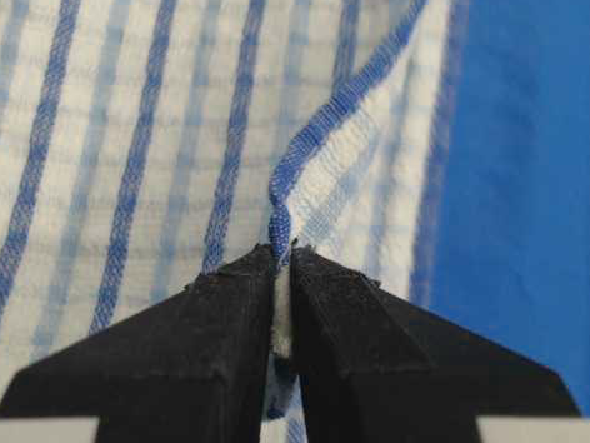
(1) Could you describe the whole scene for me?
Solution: Two dark gripper fingers come in from the bottom of the view and hold a raised fold of cloth between their tips. The cloth is white with darker and lighter blue stripes and fills much of the view. A plain, bright blue area lies along the right side.
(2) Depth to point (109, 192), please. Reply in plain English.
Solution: It's roughly 0.215 metres from the lens.
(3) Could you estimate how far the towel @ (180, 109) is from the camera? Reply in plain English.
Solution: 0.226 metres or so.
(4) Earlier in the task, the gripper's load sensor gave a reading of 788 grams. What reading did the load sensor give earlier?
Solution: The load sensor gave a reading of 788 grams.
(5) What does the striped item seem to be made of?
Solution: It seems to be made of woven fabric.
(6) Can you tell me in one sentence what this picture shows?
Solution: A black gripper is pinching a fold of white cloth with blue stripes, next to a plain blue surface.
